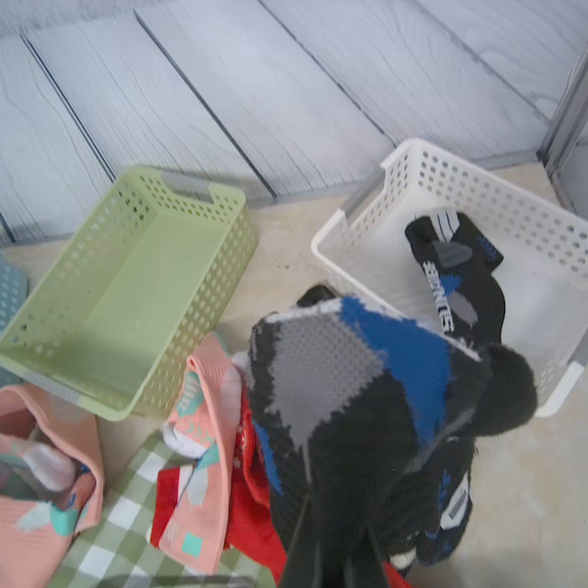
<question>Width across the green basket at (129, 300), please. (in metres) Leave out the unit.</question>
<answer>0.215</answer>
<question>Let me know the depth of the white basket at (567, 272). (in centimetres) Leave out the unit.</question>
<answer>43.1</answer>
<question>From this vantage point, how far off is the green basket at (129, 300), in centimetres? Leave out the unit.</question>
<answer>49.6</answer>
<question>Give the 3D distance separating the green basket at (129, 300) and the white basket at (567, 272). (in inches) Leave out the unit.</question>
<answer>23.0</answer>
